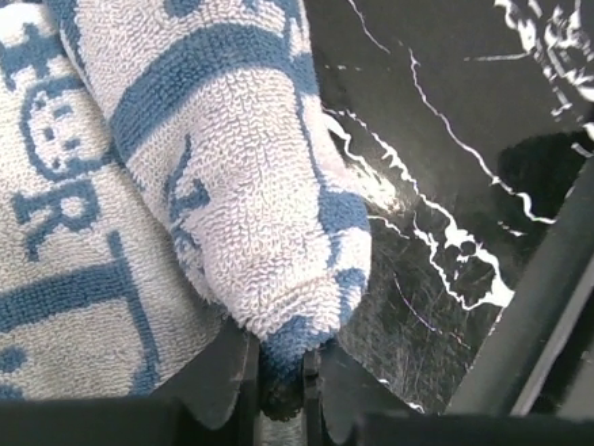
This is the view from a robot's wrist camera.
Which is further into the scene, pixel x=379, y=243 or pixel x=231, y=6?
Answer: pixel x=379, y=243
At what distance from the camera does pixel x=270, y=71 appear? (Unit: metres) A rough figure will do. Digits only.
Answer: 0.11
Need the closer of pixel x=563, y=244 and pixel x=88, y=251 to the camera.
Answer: pixel x=88, y=251
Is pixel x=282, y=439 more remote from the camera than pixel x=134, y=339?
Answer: yep
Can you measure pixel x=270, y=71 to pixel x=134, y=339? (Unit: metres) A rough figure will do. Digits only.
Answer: 0.08
